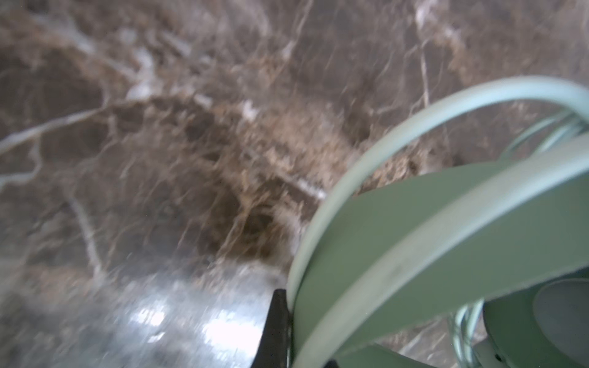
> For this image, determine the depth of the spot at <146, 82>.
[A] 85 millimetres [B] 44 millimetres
[A] 85 millimetres
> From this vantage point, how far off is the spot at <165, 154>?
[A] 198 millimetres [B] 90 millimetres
[B] 90 millimetres
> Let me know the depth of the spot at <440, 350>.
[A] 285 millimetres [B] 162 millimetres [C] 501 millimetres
[B] 162 millimetres
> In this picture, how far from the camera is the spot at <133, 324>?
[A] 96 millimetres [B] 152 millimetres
[A] 96 millimetres
